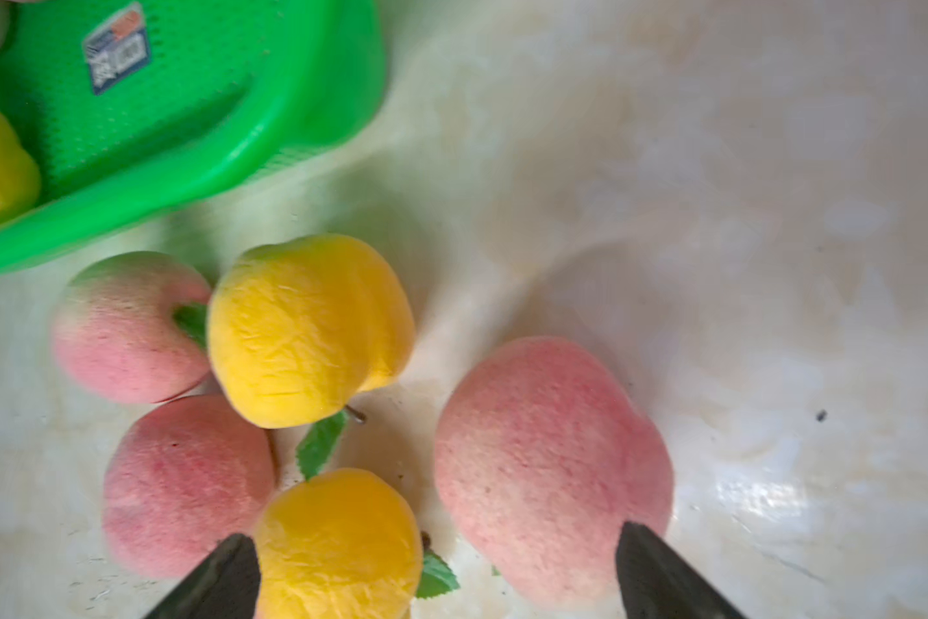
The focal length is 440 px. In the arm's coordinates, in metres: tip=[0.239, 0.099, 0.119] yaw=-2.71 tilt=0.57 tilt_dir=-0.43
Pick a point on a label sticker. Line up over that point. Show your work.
Label sticker: at (115, 48)
Spot straight below the gripper: (487, 483)
Offset right in the picture ≈ -0.255 m
Offset up in the picture ≈ 0.190 m
Picture right, in the arm's axes = (cos(yaw), sin(yaw)) = (cos(-2.71), sin(-2.71)) = (-0.908, -0.418)
Picture up, in the arm's axes = (-sin(yaw), cos(yaw)) = (0.418, -0.908)
Move = offset right × picture right + offset up × picture up = -0.255 × (-0.908, -0.418) + 0.190 × (0.418, -0.908) = (0.311, -0.066) m
Goal = tip + move = (0.239, 0.099) + (0.311, -0.066) = (0.550, 0.033) m
Distance to move = √(0.311² + (-0.066)²) = 0.318 m
Lined up to begin with (within 0.02 m)? 0.318 ≥ 0.02, so no
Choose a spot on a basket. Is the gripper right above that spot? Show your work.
Basket: at (257, 86)
Spot straight below the gripper: (487, 483)
Offset right in the picture ≈ -0.059 m
Offset up in the picture ≈ 0.106 m
Picture right, in the arm's axes = (cos(yaw), sin(yaw)) = (cos(-2.71), sin(-2.71)) = (-0.908, -0.418)
Picture up, in the arm's axes = (-sin(yaw), cos(yaw)) = (0.418, -0.908)
Move = offset right × picture right + offset up × picture up = -0.059 × (-0.908, -0.418) + 0.106 × (0.418, -0.908) = (0.098, -0.072) m
Goal = tip + move = (0.239, 0.099) + (0.098, -0.072) = (0.337, 0.027) m
Distance to move = √(0.098² + (-0.072)²) = 0.122 m
Lined up (within 0.02 m)? 0.122 ≥ 0.02, so no
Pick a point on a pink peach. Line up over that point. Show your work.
Pink peach: at (123, 348)
Spot straight below the gripper: (487, 483)
Offset right in the picture ≈ -0.174 m
Offset up in the picture ≈ 0.027 m
Picture right, in the arm's axes = (cos(yaw), sin(yaw)) = (cos(-2.71), sin(-2.71)) = (-0.908, -0.418)
Picture up, in the arm's axes = (-sin(yaw), cos(yaw)) = (0.418, -0.908)
Move = offset right × picture right + offset up × picture up = -0.174 × (-0.908, -0.418) + 0.027 × (0.418, -0.908) = (0.169, 0.048) m
Goal = tip + move = (0.239, 0.099) + (0.169, 0.048) = (0.408, 0.147) m
Distance to move = √(0.169² + 0.048²) = 0.176 m
Lined up to begin with (within 0.02 m)? 0.176 ≥ 0.02, so no
